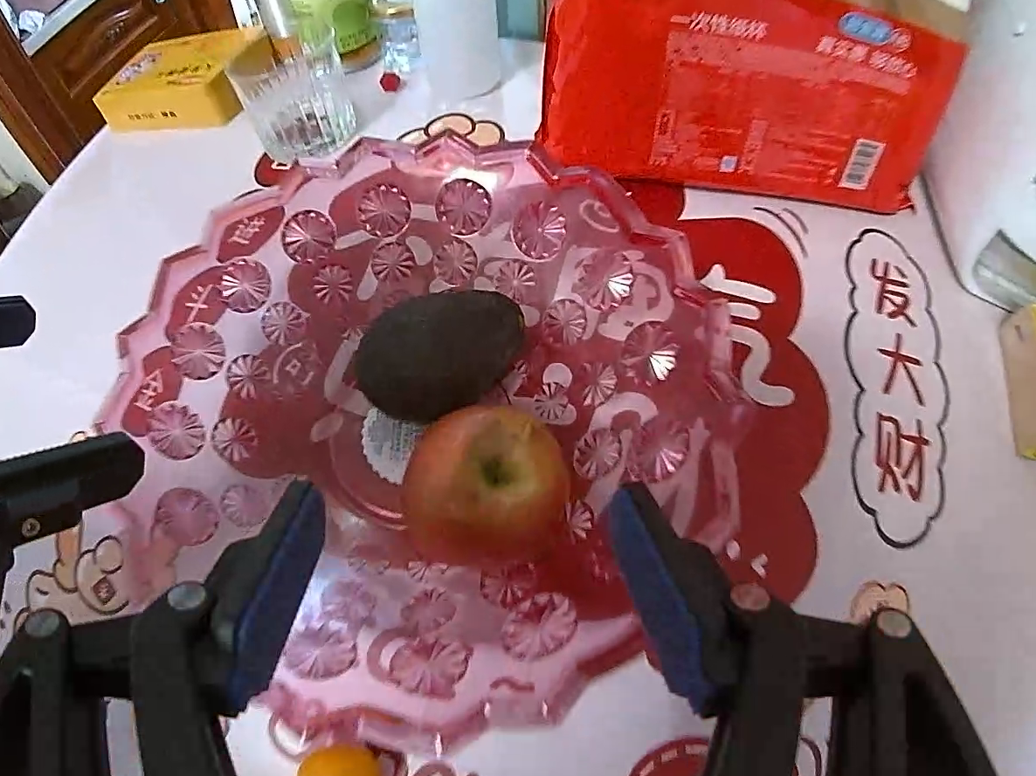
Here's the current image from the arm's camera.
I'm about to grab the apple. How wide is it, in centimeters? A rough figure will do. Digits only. 6
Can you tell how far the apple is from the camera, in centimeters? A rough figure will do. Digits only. 18
